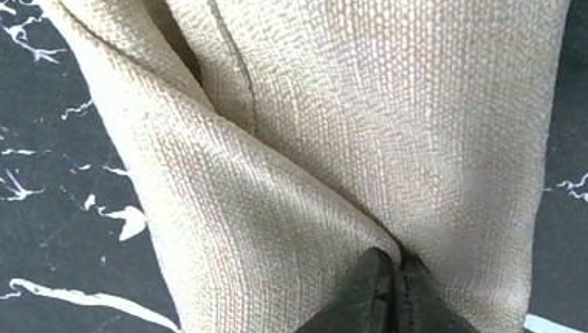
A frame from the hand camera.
Let me know whether the surface at x=316, y=256 is farther from the camera than 6 centimeters. (Y/N)
Y.
Using depth, how far is the surface at x=276, y=195 from the surface at x=316, y=256 in centimeters?
Around 1.6 centimeters.
Which is nearer to the camera, would you say: the surface at x=571, y=2 or the surface at x=551, y=205?
Going with the surface at x=571, y=2.
From the camera, how far is the surface at x=576, y=147 in centimeters?
It's roughly 12.3 centimeters from the lens.
